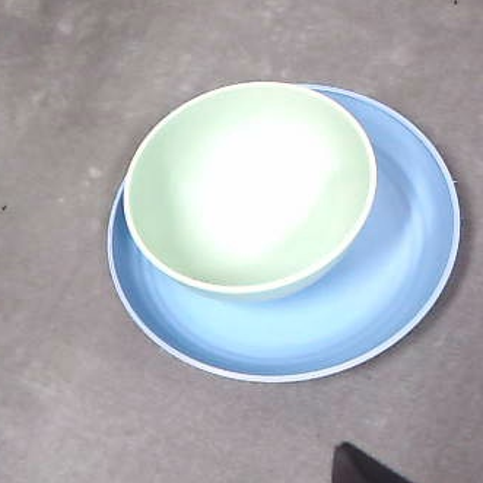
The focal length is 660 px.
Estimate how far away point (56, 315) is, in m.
0.416
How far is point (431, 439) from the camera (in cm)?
33.7
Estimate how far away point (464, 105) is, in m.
0.421
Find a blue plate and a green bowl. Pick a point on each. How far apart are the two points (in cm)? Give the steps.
Blue plate: pixel (400, 289), depth: about 36.8 cm
Green bowl: pixel (250, 186), depth: about 42.3 cm
Gap in the image plane: about 10.2 cm
Depth gap = 42.3 - 36.8 = 5.5 cm
Distance = sqrt(gap in the image plane^2 + depth gap^2) = sqrt(10.2^2 + 5.5^2) = 11.6 cm
